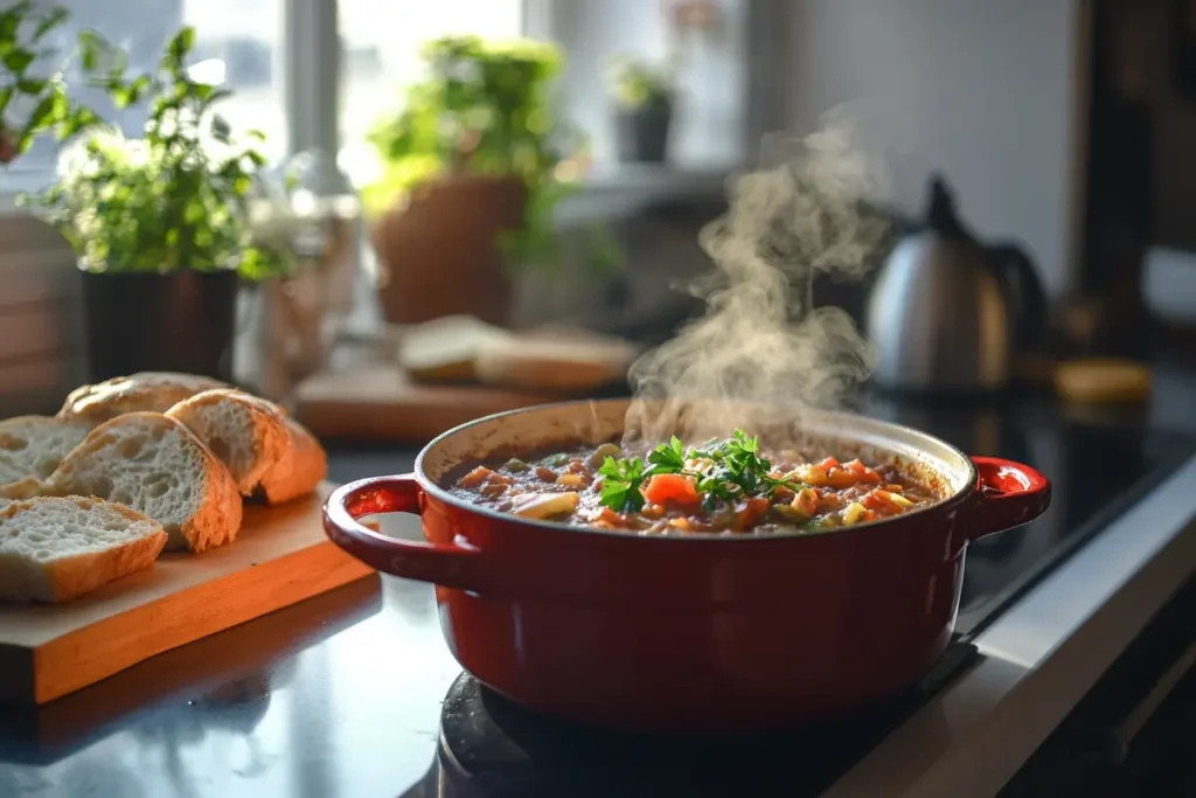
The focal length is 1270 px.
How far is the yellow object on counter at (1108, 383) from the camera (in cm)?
200.6
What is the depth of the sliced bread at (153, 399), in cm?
112.2
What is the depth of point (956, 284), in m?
1.977
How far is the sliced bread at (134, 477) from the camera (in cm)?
101.3
